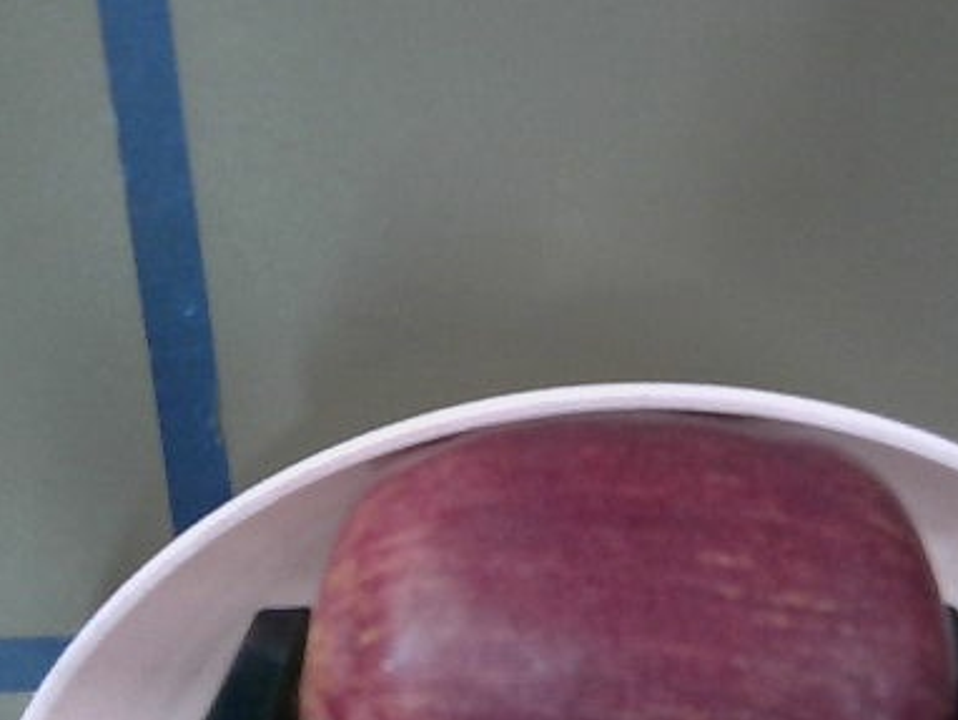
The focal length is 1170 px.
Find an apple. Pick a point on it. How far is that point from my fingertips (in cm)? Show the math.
Where the fingertips would meet: pixel (603, 659), depth ≈ 15.9 cm
Apple: pixel (630, 681), depth ≈ 11.2 cm
Forward = object depth - fingertip depth = 11.2 - 15.9 = -4.7 cm
Right of the fingertips ≈ -0.1 cm
Down from the fingertips ≈ -0.9 cm
Straight-line distance = √(forward² + right² + down²) = √((-4.7)² + (-0.1)² + (-0.9)²) = 4.8 cm
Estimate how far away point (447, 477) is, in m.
0.13
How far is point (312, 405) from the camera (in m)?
0.18
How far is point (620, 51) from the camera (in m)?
0.16
